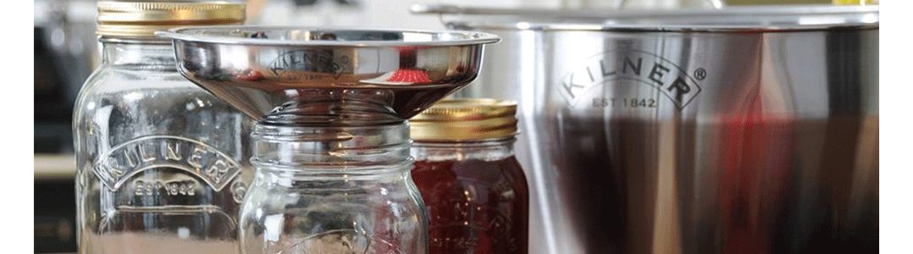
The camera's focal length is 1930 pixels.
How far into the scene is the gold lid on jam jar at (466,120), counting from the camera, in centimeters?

106.6 centimeters

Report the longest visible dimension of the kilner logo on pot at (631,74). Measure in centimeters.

7.5 centimeters

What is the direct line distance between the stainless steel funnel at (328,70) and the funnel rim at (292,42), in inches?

0.9 inches

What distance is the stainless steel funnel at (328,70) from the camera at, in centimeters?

89.3 centimeters

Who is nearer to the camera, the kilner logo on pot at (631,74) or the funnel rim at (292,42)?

the funnel rim

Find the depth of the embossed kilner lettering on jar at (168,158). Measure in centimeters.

108.5 centimeters

